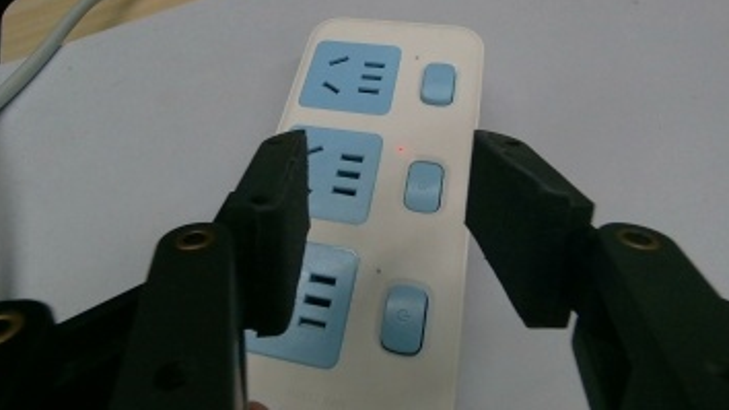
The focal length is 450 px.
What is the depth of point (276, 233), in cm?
7.8
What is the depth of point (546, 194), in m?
0.077
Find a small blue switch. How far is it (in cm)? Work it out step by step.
Location: (402, 334)
Endpoints: (399, 354), (409, 285)
Apparent span = √((409 - 399)² + (354 - 285)²) = 70 px
Actual span ≈ 1.8 cm
Distance from the camera = focal length × actual span / apparent span = 450 × 1.8 / 70 = 11.6 cm
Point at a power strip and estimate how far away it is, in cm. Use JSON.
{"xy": [384, 97], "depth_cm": 16.2}
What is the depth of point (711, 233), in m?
0.155
